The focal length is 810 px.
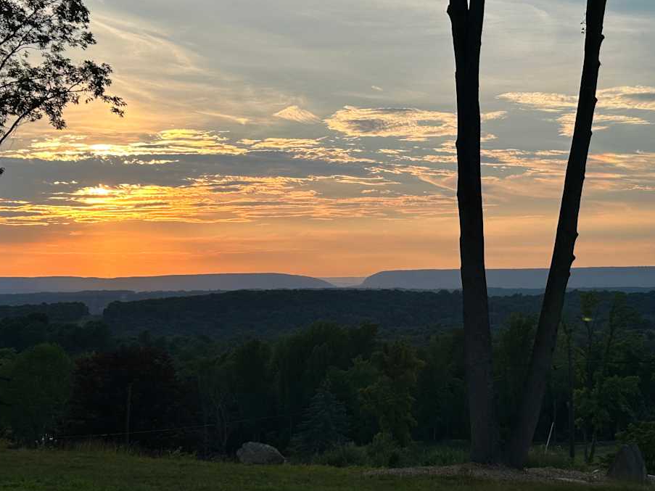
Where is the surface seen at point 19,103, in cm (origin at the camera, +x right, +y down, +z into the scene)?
(-891, -411, 2372)

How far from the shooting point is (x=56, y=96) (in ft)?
78.4

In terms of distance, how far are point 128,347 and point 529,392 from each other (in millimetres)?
31320

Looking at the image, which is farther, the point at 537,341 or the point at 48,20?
the point at 48,20

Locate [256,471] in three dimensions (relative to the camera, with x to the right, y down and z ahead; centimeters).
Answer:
(-135, 429, 1549)

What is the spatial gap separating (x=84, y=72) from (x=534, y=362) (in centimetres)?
1527

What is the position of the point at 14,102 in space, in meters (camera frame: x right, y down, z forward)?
(-9.01, -4.12, 23.66)

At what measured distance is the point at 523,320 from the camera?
7757 centimetres

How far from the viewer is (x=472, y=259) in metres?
16.7

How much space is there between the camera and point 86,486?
12315mm

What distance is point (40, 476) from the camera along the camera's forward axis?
13200mm

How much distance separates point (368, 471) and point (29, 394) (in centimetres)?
6259

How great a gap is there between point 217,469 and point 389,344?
2274 inches

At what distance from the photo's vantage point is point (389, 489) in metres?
13.2

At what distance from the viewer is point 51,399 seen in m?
73.5

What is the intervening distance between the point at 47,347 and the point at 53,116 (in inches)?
2160

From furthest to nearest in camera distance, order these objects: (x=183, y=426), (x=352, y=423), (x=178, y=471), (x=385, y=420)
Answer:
(x=352, y=423) → (x=385, y=420) → (x=183, y=426) → (x=178, y=471)

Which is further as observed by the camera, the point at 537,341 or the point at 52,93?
the point at 52,93

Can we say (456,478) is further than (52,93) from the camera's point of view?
No

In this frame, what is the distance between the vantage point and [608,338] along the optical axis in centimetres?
6590

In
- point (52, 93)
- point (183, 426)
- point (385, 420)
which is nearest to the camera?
point (52, 93)

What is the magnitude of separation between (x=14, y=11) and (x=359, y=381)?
61.0 metres

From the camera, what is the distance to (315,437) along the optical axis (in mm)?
68112
